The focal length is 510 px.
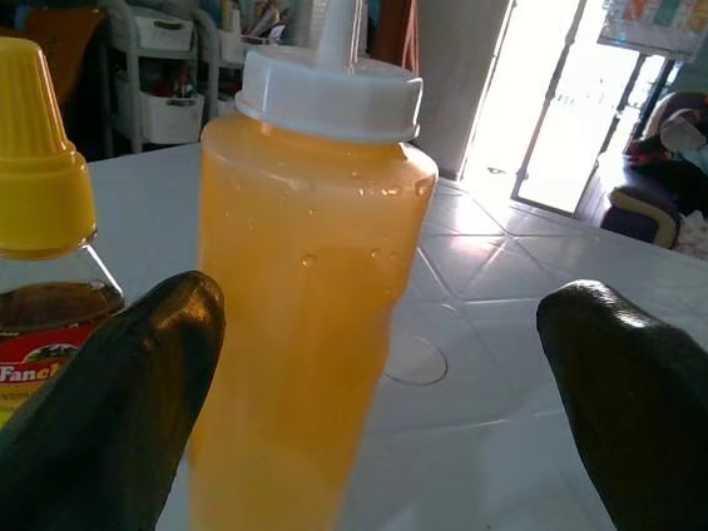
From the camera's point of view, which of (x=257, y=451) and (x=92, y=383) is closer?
(x=92, y=383)

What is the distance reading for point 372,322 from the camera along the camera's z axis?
0.121 m

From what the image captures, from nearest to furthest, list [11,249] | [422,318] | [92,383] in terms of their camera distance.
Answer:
[92,383], [11,249], [422,318]

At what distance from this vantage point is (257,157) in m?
0.101

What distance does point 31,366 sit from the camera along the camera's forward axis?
14.8 centimetres

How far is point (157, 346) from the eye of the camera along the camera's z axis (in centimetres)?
6.9

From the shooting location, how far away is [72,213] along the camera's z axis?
13.6 centimetres

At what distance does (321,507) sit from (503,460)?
123 mm

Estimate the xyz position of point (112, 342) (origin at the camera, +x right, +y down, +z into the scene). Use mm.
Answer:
(-32, 10, 66)

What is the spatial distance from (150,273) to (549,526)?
0.877ft

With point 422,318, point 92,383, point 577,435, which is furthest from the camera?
point 422,318

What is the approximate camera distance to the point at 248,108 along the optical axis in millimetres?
107

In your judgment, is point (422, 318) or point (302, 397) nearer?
point (302, 397)

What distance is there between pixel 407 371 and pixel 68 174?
214mm

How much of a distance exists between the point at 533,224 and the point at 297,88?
0.526m

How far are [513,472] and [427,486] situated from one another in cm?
4.5

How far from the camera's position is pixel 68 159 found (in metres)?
0.132

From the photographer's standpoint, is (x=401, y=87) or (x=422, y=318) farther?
(x=422, y=318)

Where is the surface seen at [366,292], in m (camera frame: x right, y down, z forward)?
(0.003, 0.006, 0.114)

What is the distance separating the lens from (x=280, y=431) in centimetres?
13.1

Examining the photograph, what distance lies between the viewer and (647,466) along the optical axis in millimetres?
72

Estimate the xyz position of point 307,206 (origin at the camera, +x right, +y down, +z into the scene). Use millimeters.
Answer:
(-9, -12, 101)

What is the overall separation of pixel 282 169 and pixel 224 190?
0.051 ft
